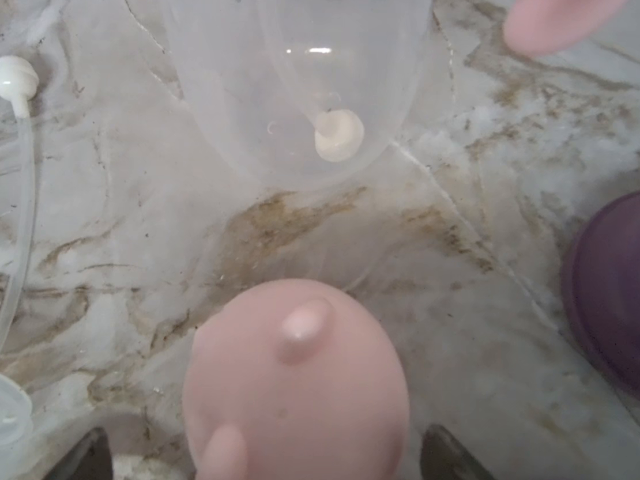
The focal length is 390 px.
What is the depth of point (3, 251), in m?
0.165
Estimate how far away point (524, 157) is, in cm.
14.6
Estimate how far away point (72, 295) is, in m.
0.156
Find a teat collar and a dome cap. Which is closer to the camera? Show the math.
Teat collar: at (617, 302), depth ~ 11.5 cm
Dome cap: at (298, 411), depth ~ 8.9 cm
Comparison: 8.9 < 11.5
Closer to the camera: dome cap
